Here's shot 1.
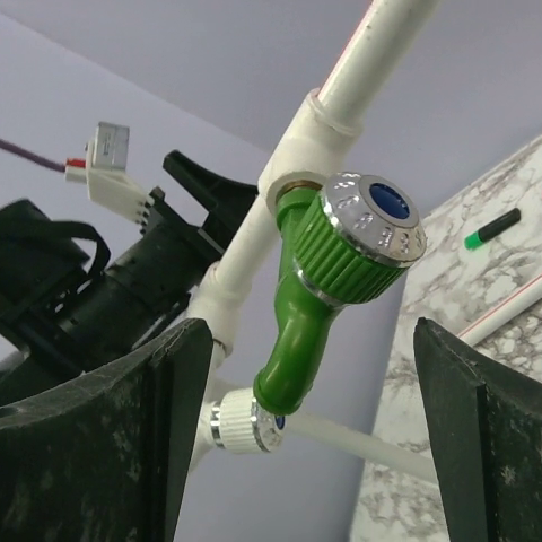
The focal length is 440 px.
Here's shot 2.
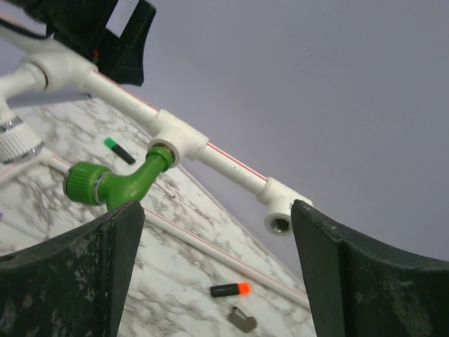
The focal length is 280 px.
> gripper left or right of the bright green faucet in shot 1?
left
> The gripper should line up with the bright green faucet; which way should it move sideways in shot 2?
left
